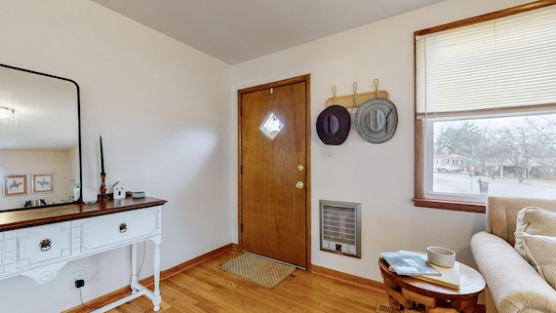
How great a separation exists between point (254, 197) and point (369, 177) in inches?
53.6

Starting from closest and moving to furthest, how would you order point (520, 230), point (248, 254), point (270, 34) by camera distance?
point (520, 230) < point (270, 34) < point (248, 254)

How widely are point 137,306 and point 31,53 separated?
196 centimetres

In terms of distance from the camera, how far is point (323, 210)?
249cm

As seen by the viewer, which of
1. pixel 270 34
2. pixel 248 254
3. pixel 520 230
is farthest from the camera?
pixel 248 254

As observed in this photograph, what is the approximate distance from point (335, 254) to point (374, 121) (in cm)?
131

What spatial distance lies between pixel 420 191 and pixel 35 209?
2.77 m

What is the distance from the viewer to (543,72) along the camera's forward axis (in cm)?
168

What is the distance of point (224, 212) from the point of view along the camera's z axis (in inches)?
122

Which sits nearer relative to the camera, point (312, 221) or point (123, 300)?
point (123, 300)

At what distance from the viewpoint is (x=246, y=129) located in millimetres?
3060

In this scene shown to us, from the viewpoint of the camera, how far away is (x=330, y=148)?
2.46 meters

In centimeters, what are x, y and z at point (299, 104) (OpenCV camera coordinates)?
(23, -54, 263)

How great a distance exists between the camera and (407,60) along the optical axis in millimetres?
2103

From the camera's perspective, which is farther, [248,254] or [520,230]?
[248,254]

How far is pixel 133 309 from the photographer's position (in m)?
1.86

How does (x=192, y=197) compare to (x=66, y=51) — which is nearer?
(x=66, y=51)

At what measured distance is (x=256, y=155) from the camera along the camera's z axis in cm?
296

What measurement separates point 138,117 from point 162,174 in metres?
0.56

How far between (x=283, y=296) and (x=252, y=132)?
1.78 m

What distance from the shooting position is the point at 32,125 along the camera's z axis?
64.0 inches

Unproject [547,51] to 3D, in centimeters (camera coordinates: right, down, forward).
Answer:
(177, -69, 168)

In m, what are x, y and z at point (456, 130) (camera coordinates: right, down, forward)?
(1.43, -0.21, 2.01)
